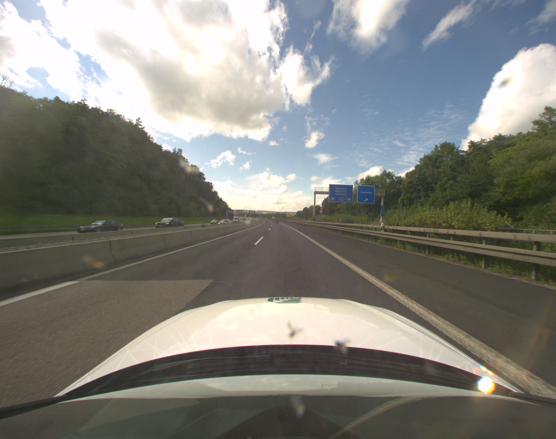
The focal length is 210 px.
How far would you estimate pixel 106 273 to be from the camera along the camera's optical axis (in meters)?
6.05

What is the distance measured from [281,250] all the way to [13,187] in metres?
56.5

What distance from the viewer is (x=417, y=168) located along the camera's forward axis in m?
41.5

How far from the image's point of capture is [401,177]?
5644 centimetres

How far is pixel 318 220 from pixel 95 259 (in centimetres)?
3156

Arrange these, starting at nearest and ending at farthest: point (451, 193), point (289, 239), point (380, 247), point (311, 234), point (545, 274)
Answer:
point (545, 274)
point (380, 247)
point (289, 239)
point (311, 234)
point (451, 193)

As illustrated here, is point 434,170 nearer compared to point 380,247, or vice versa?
point 380,247

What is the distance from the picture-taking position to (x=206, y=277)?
5.59m

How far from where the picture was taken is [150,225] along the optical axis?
47.0 m

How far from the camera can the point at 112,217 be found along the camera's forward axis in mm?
51700

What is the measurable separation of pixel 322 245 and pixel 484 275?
7340 millimetres

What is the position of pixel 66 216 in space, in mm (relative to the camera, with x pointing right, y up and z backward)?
(-40129, 310, -38737)

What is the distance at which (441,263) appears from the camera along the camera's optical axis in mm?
6899

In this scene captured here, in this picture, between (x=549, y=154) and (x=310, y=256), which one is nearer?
(x=310, y=256)

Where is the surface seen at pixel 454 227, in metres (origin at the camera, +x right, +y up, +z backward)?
(6.88, -0.35, -8.32)

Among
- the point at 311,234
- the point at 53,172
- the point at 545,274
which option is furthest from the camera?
the point at 53,172

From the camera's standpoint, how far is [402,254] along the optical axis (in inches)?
346

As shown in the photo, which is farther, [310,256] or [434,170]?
[434,170]

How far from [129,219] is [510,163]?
71876 millimetres

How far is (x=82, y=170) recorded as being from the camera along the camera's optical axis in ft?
169

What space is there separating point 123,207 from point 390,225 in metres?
67.6

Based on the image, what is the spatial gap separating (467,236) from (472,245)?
132 cm

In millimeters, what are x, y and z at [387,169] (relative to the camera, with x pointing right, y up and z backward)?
(28188, 12728, -55427)
